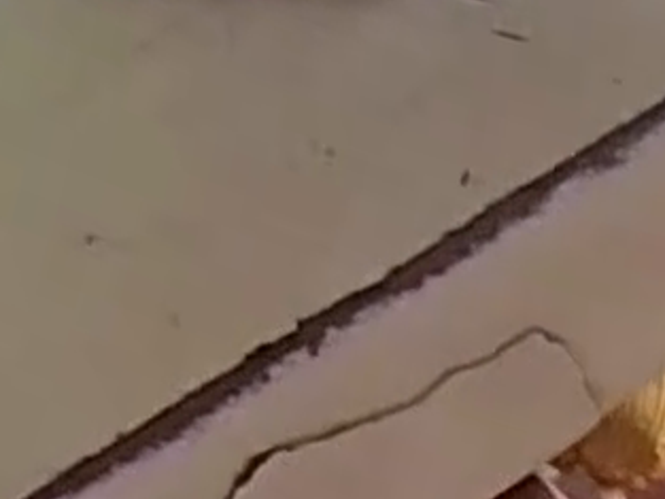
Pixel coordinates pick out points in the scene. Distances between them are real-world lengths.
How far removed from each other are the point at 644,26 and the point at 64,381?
4.82 inches

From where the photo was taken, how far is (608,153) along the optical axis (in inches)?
10.37

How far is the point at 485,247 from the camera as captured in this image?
262 millimetres

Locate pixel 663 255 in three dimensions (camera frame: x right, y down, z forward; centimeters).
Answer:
(6.1, 0.1, 27.1)

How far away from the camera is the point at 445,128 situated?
0.268 meters

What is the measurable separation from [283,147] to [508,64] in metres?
0.044

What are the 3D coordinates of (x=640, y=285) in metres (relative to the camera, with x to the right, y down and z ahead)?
(0.057, 0.007, 0.270)

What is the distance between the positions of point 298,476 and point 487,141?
69 millimetres

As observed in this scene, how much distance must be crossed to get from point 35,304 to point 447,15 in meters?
0.091

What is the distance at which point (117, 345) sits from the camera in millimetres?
262

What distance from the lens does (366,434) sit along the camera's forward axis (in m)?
0.264

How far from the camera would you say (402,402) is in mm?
264

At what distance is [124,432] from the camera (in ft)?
0.838

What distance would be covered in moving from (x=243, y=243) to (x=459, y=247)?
38 millimetres

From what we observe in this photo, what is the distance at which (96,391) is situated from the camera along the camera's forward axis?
0.850 ft

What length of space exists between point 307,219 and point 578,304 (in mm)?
52

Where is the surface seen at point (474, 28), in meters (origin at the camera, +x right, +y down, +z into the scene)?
(0.026, -0.041, 0.276)

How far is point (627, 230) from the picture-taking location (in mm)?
267
